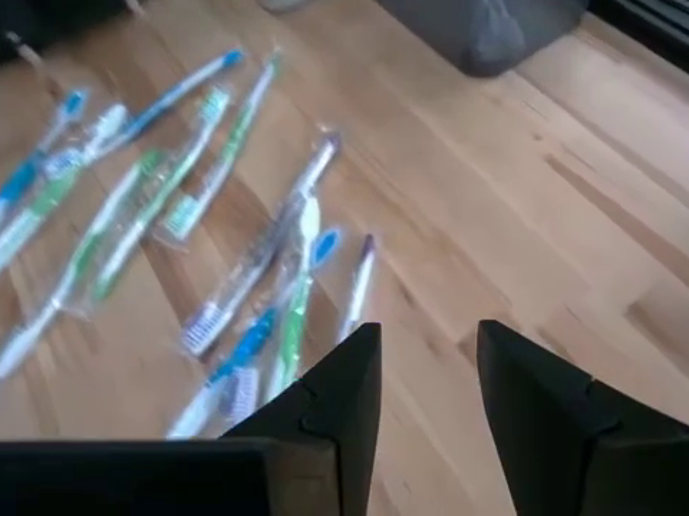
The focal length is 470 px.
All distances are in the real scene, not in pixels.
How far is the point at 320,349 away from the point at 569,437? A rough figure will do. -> 228mm
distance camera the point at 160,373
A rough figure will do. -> 295mm
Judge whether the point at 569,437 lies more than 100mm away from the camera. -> no
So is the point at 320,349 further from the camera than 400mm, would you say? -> no
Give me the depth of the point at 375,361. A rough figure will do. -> 86mm
